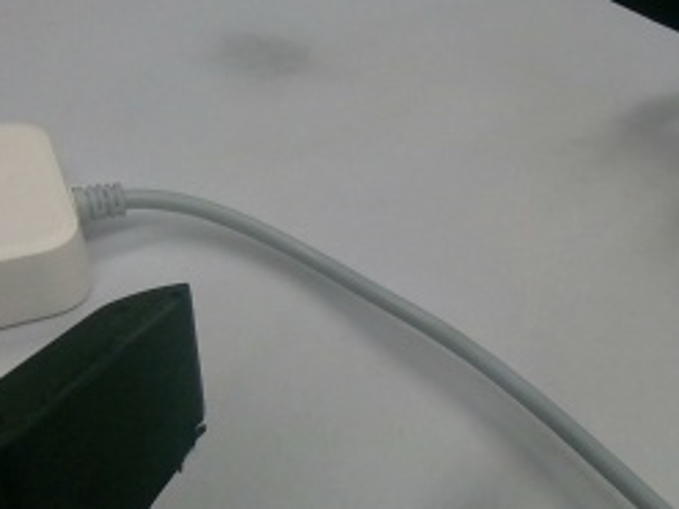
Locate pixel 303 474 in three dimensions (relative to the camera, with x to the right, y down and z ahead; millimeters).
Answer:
(-10, 64, 176)

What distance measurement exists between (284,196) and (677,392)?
0.180 m

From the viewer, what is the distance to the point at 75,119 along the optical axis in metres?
0.288

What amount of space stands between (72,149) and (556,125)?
0.259 meters

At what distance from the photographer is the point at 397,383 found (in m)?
0.202

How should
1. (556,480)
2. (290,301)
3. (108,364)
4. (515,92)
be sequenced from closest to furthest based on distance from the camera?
(108,364)
(556,480)
(290,301)
(515,92)

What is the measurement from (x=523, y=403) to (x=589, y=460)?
0.092 feet

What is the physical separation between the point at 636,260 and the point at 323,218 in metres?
0.149

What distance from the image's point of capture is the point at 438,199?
282 millimetres

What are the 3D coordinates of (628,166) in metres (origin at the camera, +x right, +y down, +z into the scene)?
(0.170, -0.052, 0.331)

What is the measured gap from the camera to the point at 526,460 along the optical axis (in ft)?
0.604

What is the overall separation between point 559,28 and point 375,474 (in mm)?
422

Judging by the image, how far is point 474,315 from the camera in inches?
9.03

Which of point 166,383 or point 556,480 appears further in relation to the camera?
point 556,480

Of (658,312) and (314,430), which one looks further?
(658,312)

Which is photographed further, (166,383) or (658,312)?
(658,312)

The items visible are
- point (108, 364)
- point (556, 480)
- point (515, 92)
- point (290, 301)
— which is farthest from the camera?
point (515, 92)

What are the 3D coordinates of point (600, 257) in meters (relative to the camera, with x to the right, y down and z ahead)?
(0.123, 0.001, 0.265)

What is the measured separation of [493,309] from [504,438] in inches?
2.30

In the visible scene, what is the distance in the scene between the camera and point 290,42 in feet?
1.236

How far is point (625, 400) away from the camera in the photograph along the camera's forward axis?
0.676 ft

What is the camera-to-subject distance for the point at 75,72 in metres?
0.316

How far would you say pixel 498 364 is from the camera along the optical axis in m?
0.204
